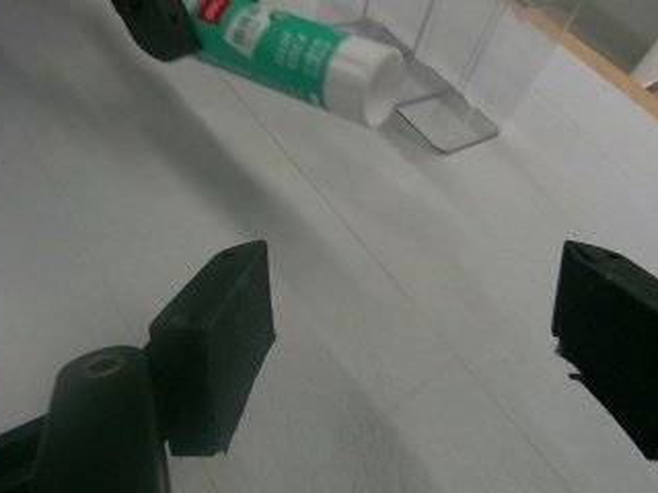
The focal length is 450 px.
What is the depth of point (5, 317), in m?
0.134
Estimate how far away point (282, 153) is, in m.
0.210
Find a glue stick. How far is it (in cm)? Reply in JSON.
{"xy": [334, 68], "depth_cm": 13.5}
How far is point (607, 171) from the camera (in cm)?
28.4
